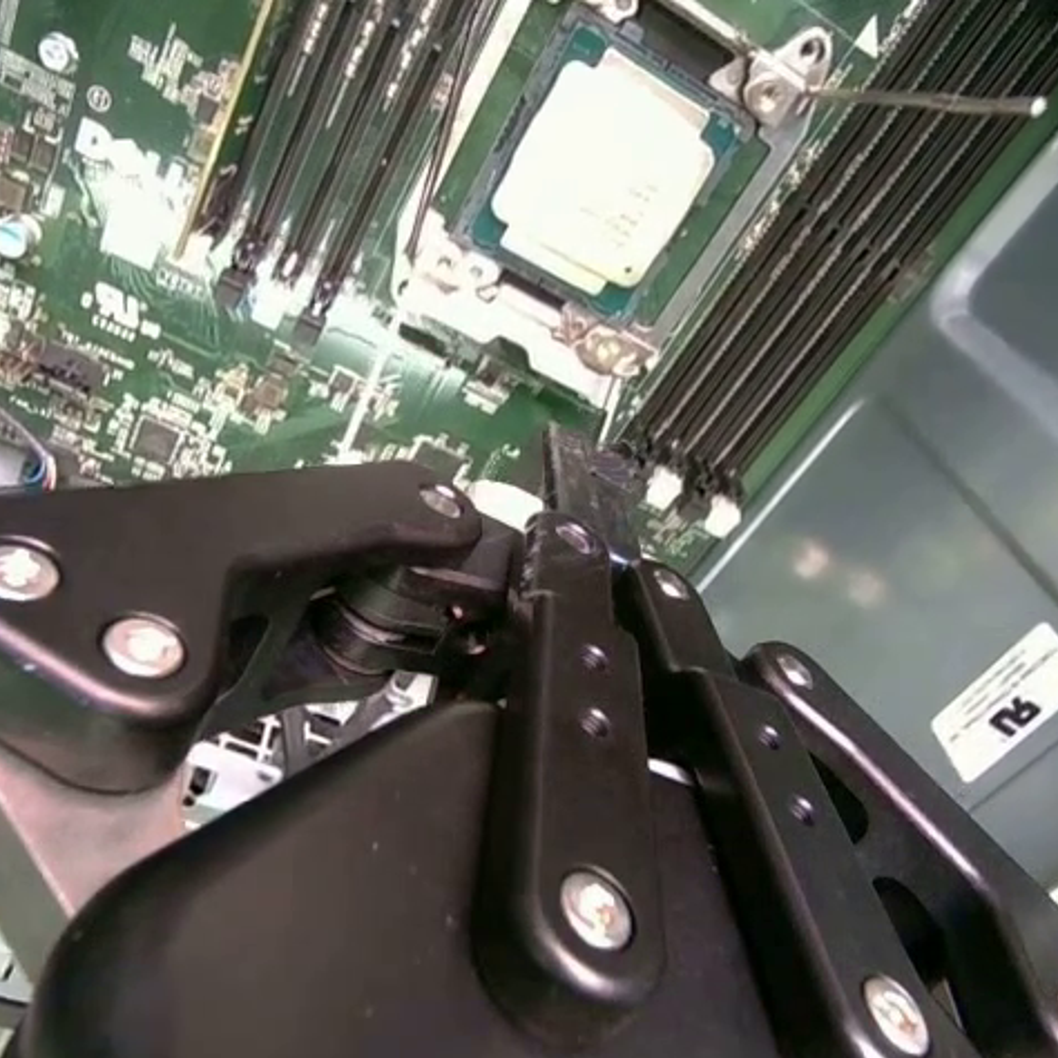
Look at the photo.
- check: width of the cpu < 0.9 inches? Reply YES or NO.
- NO
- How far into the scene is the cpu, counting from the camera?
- 8.0 inches
